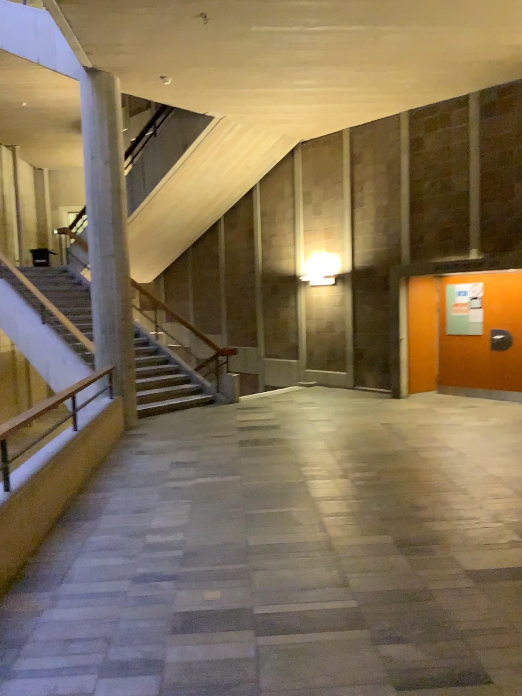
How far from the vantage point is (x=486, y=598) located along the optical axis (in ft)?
10.6

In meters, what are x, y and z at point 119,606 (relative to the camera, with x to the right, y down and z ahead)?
(-0.80, 1.52, 3.29)

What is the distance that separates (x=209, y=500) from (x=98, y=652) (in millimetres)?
2049

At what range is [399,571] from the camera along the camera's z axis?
3.59 m

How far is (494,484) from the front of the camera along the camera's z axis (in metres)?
4.70

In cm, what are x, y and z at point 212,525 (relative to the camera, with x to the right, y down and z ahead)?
(-37, 141, 441)

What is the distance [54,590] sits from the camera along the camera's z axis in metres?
3.49

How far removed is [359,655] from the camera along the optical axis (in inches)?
111

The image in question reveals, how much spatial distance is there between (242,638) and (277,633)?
0.61 ft

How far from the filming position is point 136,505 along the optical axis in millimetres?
4809

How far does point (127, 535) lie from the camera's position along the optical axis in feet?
13.9

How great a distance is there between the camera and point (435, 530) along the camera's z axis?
13.6 feet

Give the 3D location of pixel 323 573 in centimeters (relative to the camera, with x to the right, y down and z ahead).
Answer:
(40, 146, 360)

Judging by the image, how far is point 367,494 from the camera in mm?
4762
